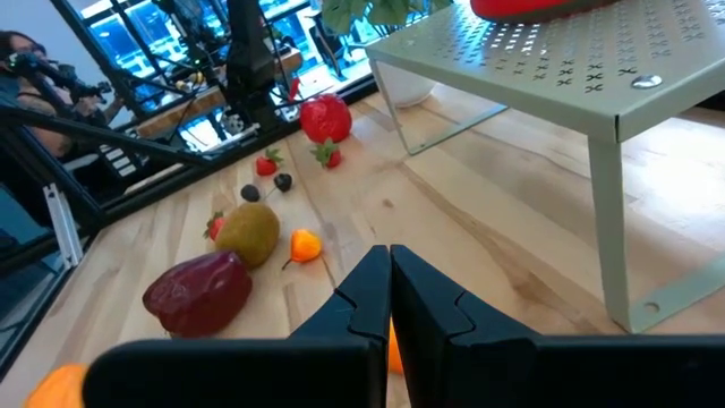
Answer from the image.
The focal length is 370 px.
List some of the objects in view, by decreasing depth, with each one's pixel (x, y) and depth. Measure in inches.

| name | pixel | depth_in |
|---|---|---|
| red strawberry | [267, 164] | 22.5 |
| white plant pot | [404, 88] | 22.1 |
| red pomegranate | [323, 117] | 21.7 |
| red strawberry | [327, 154] | 19.6 |
| red strawberry | [215, 223] | 17.1 |
| brown kiwi | [252, 230] | 14.5 |
| orange habanero pepper | [306, 246] | 13.6 |
| dark red bell pepper | [197, 297] | 11.7 |

